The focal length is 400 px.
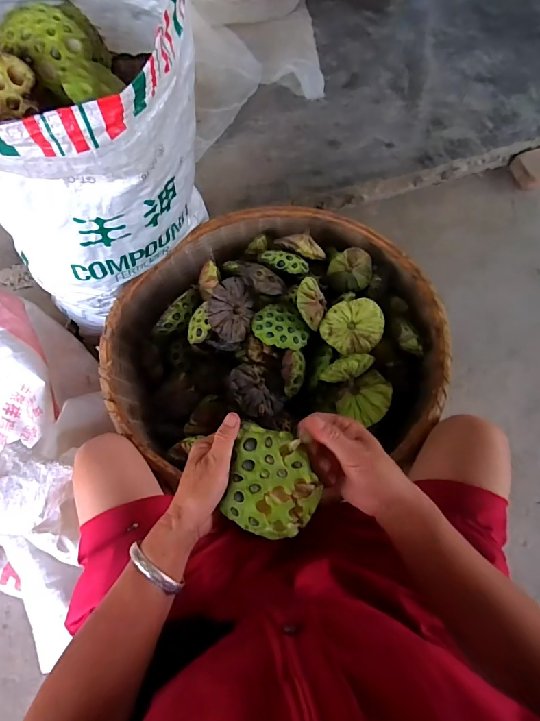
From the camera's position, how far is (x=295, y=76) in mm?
1247

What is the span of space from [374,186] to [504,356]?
2.025 feet

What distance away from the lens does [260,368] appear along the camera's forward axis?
0.74 meters

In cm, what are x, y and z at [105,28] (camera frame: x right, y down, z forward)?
(-25.2, -50.8, 56.5)

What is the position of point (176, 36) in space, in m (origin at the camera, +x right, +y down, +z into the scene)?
(-0.104, -0.356, 0.414)

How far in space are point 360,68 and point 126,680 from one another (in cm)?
170.9

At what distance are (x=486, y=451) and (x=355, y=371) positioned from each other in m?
0.24

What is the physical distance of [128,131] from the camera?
1.291ft

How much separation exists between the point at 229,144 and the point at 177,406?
940 mm

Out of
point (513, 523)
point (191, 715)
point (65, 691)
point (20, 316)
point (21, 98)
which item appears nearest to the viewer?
point (191, 715)

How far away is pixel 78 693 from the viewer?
30.1 centimetres

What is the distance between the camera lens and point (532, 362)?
1073 millimetres

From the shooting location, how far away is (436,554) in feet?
1.26

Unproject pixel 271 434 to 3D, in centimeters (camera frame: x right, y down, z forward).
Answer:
(-0.1, 7.4, 40.3)

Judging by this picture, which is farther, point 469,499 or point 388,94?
point 388,94

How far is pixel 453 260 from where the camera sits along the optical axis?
1220 mm

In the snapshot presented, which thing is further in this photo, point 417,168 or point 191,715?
point 417,168

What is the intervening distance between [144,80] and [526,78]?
1549 mm

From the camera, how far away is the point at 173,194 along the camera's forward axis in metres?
0.56

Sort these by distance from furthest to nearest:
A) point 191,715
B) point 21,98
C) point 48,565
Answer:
point 48,565 → point 21,98 → point 191,715

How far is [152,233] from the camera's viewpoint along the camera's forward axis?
0.59m

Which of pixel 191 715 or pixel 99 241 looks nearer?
pixel 191 715

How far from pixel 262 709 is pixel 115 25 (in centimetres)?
81.6
